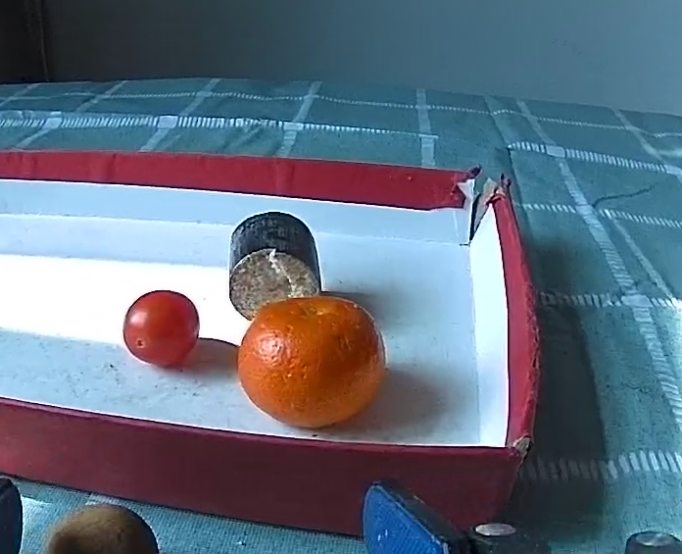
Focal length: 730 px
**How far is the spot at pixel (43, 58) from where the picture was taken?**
132.4 centimetres

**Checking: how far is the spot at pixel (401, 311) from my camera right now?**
28.8 centimetres

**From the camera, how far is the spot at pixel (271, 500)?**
17.8 centimetres

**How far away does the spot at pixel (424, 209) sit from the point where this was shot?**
33.9 centimetres

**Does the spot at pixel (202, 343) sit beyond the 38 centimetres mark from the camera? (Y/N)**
N

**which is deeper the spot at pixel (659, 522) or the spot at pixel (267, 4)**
the spot at pixel (267, 4)

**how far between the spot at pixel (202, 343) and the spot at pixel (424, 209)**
13.1 centimetres

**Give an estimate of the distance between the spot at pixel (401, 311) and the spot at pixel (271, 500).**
12.5 centimetres

